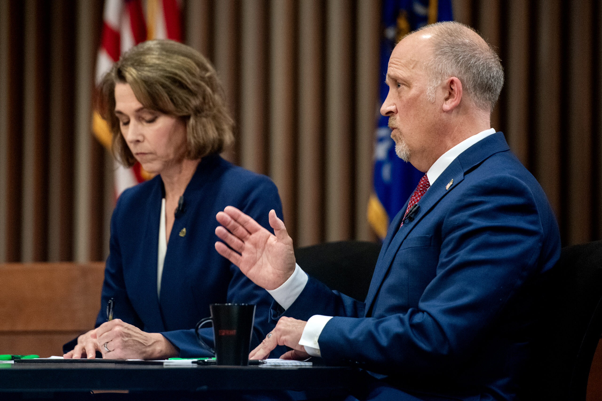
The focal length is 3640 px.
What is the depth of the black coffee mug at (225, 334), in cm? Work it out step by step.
Edges: (225, 303), (225, 365)
Actual span ≈ 10.1 cm
Span in pixels = 365 − 303 = 62 px
Distance = focal length × actual span / span in pixels = 3640 × 10.1 / 62 = 593.0 cm
